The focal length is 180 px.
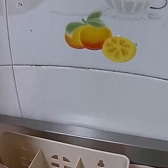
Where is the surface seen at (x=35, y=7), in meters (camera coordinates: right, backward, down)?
(-0.071, -0.246, -0.116)

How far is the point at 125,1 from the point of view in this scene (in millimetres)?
213

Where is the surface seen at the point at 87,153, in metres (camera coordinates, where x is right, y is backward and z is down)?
(0.004, -0.232, 0.093)

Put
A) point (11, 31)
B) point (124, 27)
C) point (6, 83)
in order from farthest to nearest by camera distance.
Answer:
point (6, 83) → point (11, 31) → point (124, 27)

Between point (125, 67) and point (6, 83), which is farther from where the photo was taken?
point (6, 83)

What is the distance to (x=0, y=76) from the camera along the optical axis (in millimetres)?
315

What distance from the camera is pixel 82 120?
30.9cm

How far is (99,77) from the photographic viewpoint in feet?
0.878

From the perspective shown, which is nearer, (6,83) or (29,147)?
(29,147)

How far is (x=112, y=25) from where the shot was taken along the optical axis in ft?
0.759

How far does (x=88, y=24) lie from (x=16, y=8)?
0.380 feet

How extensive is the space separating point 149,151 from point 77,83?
6.31 inches

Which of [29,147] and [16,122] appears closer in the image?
[29,147]

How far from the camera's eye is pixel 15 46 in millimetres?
282

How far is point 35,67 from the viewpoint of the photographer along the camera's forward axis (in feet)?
0.948

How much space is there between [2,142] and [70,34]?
189mm

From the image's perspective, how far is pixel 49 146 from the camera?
0.249 metres

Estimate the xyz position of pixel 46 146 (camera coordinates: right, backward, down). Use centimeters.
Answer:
(-5.7, -25.1, 8.9)

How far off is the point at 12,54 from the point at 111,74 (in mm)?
166

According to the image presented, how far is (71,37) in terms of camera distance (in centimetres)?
25.4

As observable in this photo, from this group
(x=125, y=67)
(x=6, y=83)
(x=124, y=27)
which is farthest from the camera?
(x=6, y=83)

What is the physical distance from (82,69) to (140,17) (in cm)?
11.2

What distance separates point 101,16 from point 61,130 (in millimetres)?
198
